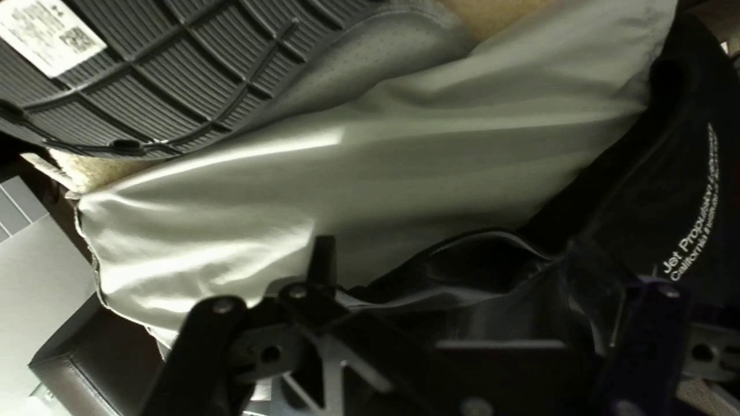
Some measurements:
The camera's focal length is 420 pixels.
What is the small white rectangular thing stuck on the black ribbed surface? A printed label
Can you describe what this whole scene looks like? A wrinkled pale grey cloth stretches across the middle of a cluttered scene, beside black material with white lettering. A dark ribbed object with a label is at the upper left, and dark gripper parts show along the bottom.
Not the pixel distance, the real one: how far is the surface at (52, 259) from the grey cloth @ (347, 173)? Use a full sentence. The vector from the surface at (52, 259) to the grey cloth @ (347, 173) has a length of 131.1 cm.
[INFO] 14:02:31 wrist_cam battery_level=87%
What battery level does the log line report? 87%
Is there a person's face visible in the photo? No, there is no face in view.
